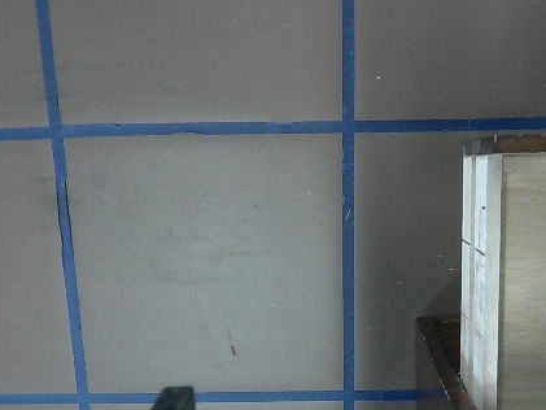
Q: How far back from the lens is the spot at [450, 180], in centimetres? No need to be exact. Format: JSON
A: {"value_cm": 49}
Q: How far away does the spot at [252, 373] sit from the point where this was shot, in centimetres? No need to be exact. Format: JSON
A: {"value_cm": 53}
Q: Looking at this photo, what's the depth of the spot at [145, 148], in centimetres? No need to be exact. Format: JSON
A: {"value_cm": 51}
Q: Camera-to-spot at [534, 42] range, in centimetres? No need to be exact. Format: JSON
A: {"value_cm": 47}
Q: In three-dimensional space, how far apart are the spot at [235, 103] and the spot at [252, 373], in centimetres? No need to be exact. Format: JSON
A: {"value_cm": 23}
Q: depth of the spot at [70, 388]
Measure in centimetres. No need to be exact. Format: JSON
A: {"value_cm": 55}
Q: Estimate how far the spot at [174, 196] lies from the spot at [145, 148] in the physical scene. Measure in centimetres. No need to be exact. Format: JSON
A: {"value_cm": 4}
